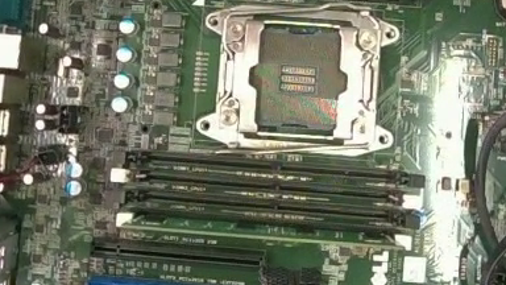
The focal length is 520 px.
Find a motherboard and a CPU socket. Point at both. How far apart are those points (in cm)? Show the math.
Motherboard: at (258, 83), depth ≈ 27.7 cm
CPU socket: at (297, 90), depth ≈ 27.7 cm
Offset in the image plane ≈ 2.1 cm
Depth offset = 27.7 − 27.7 = 0.0 cm
Straight-line distance = √(offset in the image plane² + depth offset²) = √(2.1² + 0.0²) = 2.1 cm
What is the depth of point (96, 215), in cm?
27.9
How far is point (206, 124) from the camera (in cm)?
27.9
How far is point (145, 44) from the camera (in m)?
0.28
